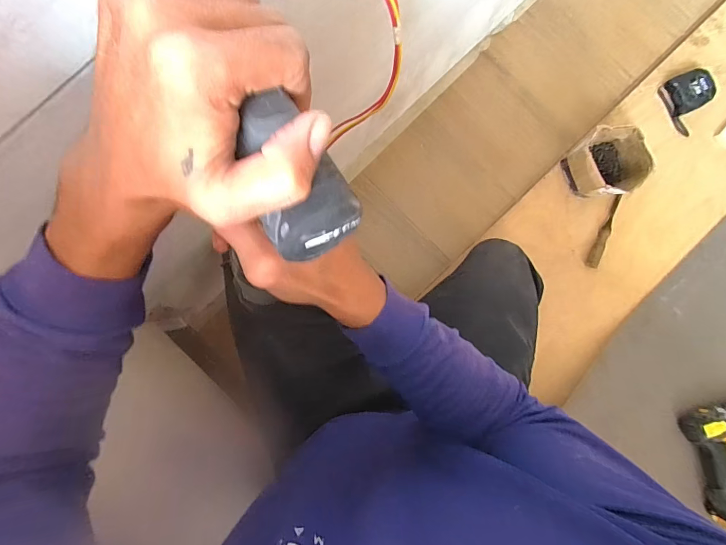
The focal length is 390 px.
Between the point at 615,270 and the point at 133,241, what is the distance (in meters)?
0.899

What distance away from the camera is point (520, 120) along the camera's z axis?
848mm

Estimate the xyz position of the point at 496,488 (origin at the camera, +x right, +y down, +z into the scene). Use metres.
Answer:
(0.097, 0.155, 0.280)

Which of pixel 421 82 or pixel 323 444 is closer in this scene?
pixel 323 444

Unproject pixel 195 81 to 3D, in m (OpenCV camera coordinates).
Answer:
(-0.062, -0.071, 0.144)

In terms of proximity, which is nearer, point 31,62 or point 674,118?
point 31,62

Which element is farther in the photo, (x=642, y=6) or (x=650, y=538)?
(x=642, y=6)

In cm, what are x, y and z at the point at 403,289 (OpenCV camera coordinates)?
(9.1, 3.6, 85.0)

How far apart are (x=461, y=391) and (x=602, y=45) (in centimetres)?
95.9

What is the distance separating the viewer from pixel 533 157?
0.831 metres

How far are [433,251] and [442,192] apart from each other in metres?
0.133

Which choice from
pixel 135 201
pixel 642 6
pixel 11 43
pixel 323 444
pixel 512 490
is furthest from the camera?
pixel 642 6

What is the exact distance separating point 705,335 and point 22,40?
1.196 metres

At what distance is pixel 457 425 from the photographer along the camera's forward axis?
1.056 ft

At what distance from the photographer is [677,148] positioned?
2.654 ft

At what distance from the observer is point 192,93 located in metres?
0.147

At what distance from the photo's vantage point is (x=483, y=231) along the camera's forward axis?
83.8 cm

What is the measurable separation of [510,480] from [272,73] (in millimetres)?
300

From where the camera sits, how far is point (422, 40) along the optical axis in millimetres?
628

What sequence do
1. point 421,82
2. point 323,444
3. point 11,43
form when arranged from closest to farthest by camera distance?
point 11,43 → point 323,444 → point 421,82

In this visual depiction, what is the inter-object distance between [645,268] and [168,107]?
3.138 feet

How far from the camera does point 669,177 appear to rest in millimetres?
808

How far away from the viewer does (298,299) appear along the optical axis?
23.9 cm
